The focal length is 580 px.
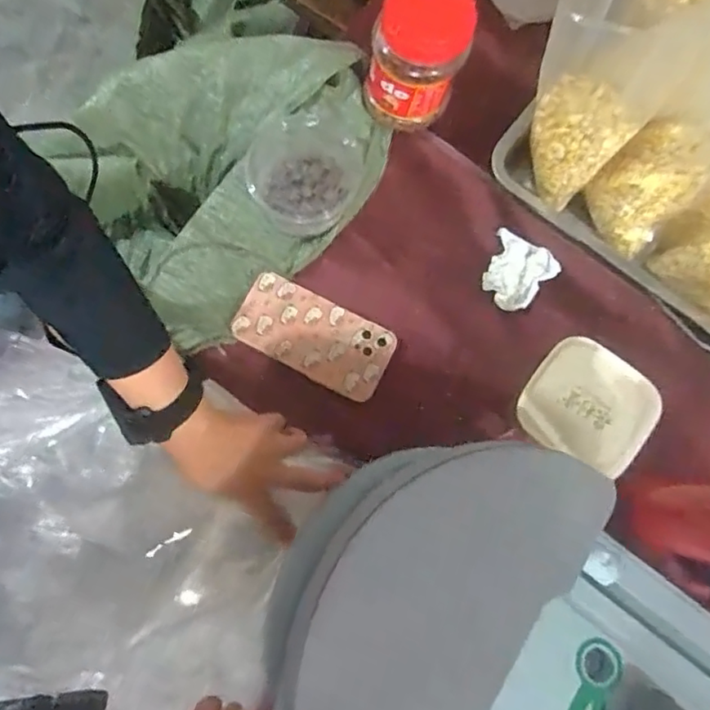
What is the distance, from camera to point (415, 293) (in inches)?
24.65

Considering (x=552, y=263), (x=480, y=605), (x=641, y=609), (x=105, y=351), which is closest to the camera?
(x=105, y=351)

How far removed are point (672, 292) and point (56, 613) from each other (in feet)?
2.086

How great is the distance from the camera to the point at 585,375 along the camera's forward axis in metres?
0.554

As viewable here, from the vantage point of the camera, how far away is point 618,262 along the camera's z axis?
1.966ft

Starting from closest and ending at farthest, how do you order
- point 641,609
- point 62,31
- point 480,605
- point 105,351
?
point 105,351, point 480,605, point 641,609, point 62,31

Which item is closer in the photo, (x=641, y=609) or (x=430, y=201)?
(x=641, y=609)

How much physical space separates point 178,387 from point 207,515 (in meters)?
0.159

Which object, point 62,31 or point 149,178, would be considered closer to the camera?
point 149,178

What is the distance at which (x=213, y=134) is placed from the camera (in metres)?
0.670

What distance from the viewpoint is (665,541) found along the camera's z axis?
49.4cm

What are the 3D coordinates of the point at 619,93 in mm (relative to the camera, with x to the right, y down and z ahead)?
(257, -256, 583)

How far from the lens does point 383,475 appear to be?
0.501 metres

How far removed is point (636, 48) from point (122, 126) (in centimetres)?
56.0

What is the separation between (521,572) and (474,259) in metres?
0.316

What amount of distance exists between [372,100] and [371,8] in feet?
0.900

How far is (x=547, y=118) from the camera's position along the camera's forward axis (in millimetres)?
566

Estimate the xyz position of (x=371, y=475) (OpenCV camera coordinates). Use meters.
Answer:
(0.013, 0.102, 0.505)

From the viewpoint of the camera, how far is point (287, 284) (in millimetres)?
605

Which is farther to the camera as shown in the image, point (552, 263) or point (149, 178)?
point (149, 178)

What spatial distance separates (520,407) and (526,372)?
0.201 feet

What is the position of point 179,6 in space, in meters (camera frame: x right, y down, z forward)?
(-0.375, -0.745, 1.195)

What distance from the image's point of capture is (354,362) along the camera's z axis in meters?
0.592
